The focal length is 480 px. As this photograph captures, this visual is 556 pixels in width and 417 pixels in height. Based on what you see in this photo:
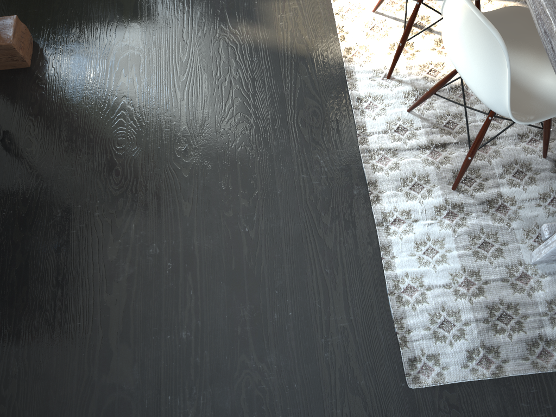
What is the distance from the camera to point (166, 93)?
2.13m

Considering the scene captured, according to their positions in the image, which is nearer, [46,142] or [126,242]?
[126,242]

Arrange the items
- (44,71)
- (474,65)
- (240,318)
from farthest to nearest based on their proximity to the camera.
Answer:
(44,71) > (240,318) > (474,65)

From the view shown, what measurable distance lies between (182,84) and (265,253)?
34.8 inches

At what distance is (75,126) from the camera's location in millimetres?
2087

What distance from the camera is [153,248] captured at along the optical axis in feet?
6.01

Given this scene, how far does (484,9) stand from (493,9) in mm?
41

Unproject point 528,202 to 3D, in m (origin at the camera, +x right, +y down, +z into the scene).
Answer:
(0.94, -0.02, 1.80)

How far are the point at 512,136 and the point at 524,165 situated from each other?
0.46 ft

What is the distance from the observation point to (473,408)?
154cm

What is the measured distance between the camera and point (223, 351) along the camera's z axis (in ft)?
5.45

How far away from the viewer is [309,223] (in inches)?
72.2

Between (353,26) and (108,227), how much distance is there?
1.40 metres

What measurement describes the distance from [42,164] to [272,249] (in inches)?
41.2

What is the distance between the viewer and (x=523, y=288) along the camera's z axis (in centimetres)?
167

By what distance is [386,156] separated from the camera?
6.30 ft

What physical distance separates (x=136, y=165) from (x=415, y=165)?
1.13m

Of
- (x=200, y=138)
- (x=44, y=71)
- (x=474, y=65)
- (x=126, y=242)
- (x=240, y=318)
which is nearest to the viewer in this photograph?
(x=474, y=65)

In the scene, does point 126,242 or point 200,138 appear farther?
point 200,138

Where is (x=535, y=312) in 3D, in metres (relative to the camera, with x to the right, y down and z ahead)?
(0.88, 0.35, 1.64)

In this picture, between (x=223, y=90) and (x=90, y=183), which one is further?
(x=223, y=90)

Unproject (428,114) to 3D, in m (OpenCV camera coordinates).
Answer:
(0.62, -0.39, 1.99)

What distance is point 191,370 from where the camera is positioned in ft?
5.39
